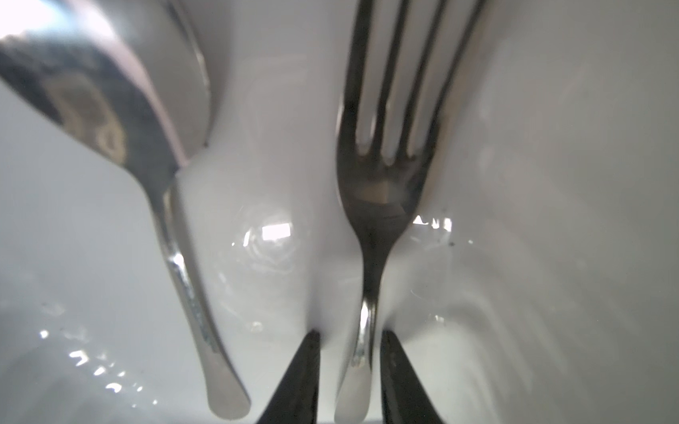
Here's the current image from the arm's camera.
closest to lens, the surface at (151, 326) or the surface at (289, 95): the surface at (289, 95)
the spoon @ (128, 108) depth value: 5.1 centimetres
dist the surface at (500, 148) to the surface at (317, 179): 3.9 centimetres
